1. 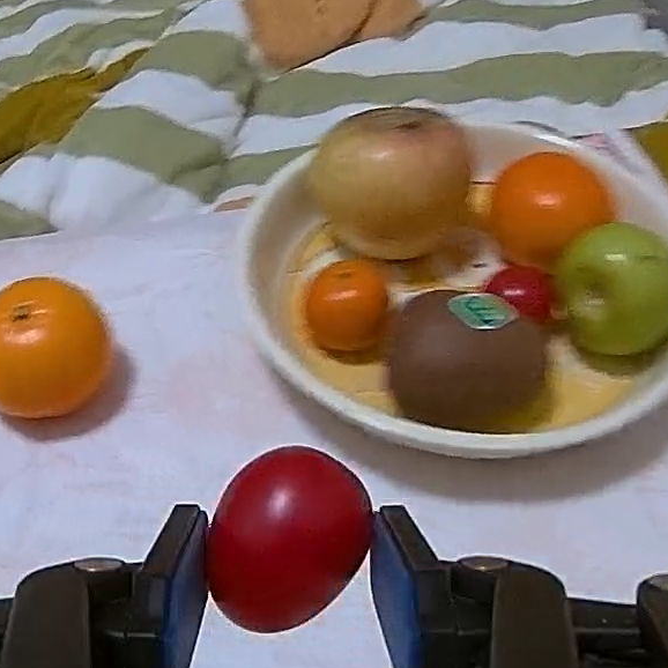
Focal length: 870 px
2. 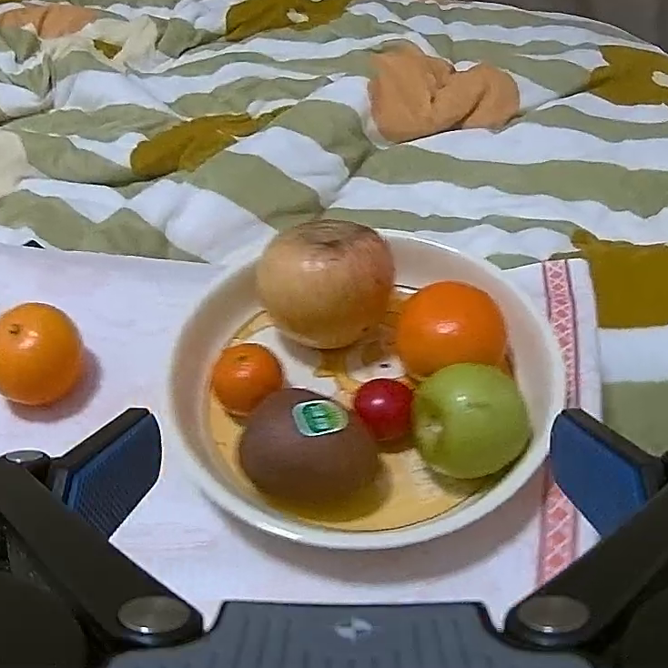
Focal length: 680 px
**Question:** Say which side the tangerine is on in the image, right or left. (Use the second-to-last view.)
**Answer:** left

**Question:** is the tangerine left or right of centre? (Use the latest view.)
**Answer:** right

